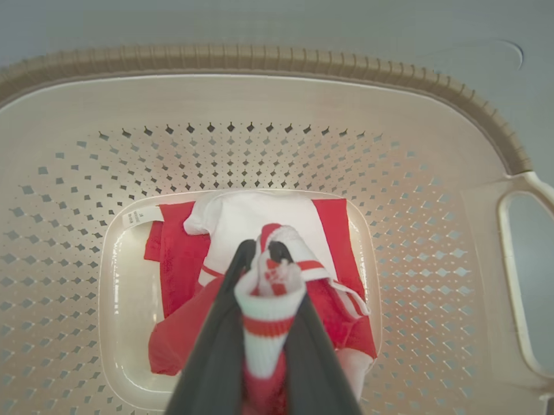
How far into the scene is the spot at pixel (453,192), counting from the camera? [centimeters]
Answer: The camera is 15.3cm from the spot at pixel (453,192).
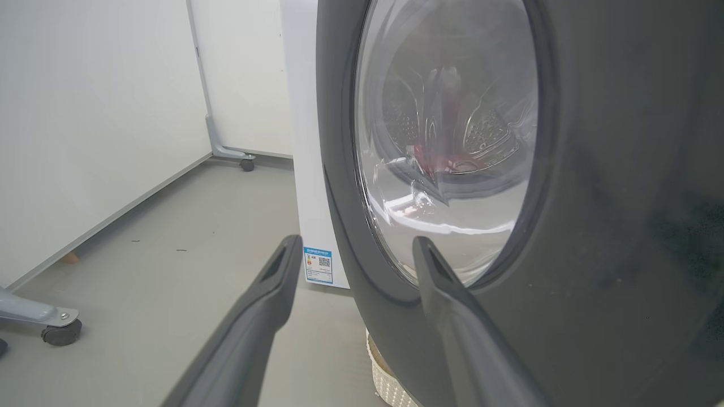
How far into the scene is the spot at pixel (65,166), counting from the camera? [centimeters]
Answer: The camera is 61.5cm from the spot at pixel (65,166).
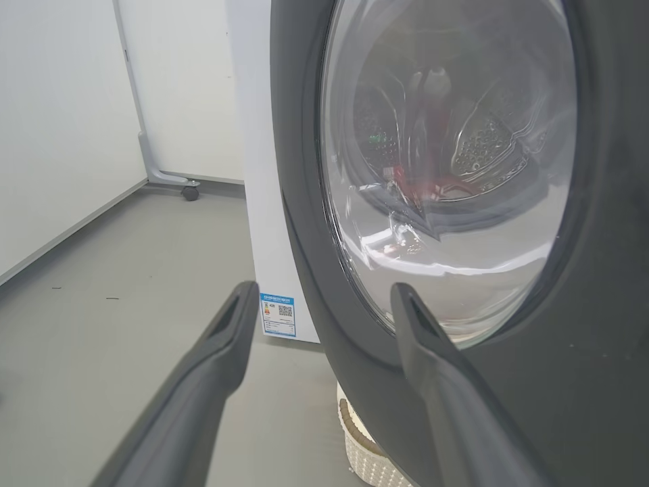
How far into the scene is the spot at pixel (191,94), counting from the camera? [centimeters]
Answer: The camera is 104.0cm from the spot at pixel (191,94).
